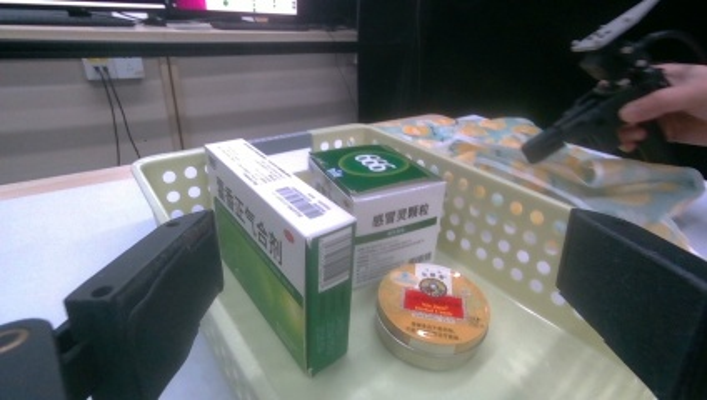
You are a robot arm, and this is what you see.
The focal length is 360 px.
Does the round gold-lidded tin near x=432, y=319 come in narrower than 1.4 inches?
no
To get to the tall box near x=285, y=229, does the round gold-lidded tin near x=432, y=319 need to travel up or down in the frame?
up
The tall box near x=285, y=229 stays where it is. Does the round gold-lidded tin near x=432, y=319 need to be moved left or right to reach it?
left
